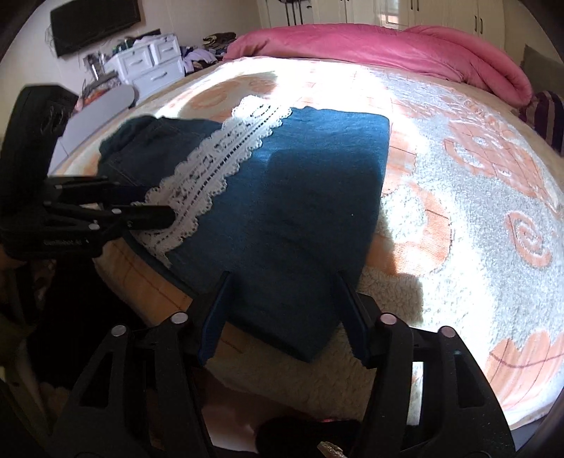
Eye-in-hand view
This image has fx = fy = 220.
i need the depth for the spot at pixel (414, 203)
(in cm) 14.8
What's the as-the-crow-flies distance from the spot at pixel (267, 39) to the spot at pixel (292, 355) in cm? 104.7
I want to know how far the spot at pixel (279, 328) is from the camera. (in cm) 10.5
